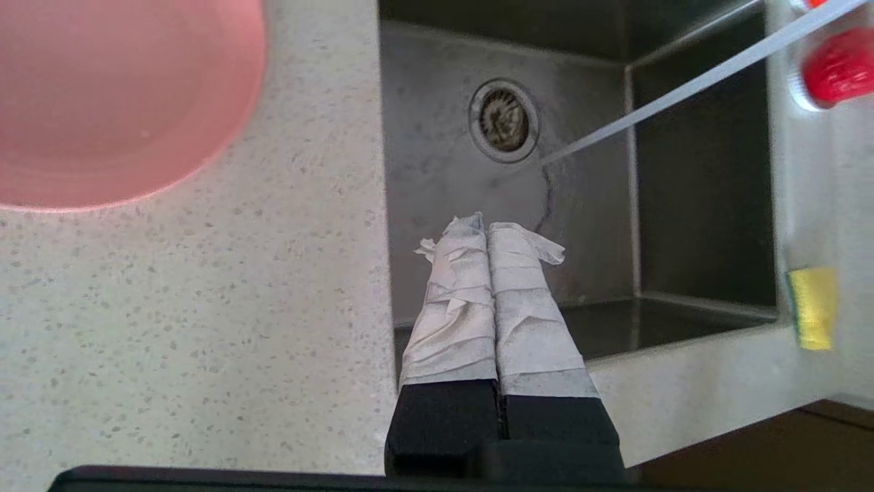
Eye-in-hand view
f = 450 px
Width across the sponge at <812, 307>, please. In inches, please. about 2.0 inches
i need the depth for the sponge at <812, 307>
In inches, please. about 20.2 inches
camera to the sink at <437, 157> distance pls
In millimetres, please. about 576 millimetres
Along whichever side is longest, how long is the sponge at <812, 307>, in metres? about 0.096 metres
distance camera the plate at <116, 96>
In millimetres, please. about 238 millimetres
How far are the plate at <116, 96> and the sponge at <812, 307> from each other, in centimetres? about 68.3 centimetres
